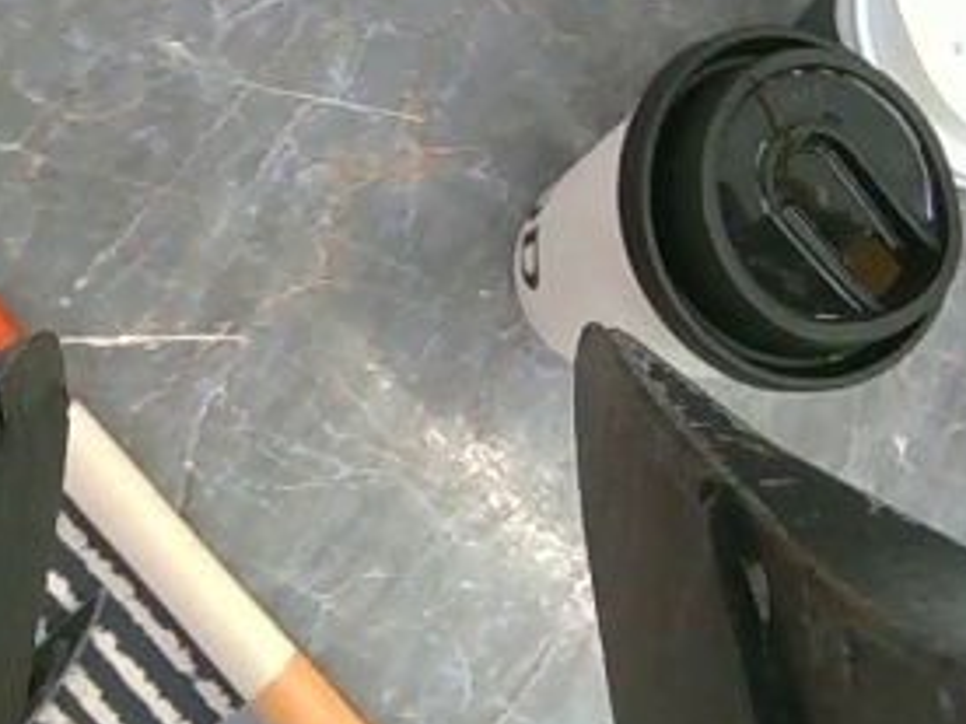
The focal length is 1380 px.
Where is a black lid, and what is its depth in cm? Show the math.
Location: (789, 225)
Endpoints: (624, 209), (957, 209)
Apparent size = 957 - 624 = 333 px
True size ≈ 8.1 cm
Distance = focal length × true size / apparent size = 1380 × 8.1 / 333 = 33.6 cm
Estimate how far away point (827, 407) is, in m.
0.44
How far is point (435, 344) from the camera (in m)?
0.42
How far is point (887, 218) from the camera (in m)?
0.32
